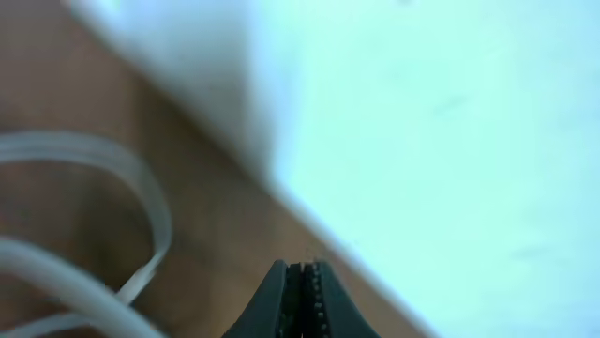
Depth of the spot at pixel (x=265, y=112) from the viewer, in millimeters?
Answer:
211 mm from the camera.
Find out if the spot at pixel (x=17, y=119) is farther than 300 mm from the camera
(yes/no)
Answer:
No.
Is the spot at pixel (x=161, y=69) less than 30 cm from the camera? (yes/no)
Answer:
Yes.
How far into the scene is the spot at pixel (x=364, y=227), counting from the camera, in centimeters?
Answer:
The spot at pixel (x=364, y=227) sits about 25.4 cm away.
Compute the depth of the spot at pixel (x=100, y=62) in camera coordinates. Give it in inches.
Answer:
I'd say 7.3 in.
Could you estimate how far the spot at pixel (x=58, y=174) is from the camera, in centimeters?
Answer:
The depth is 15.6 cm.
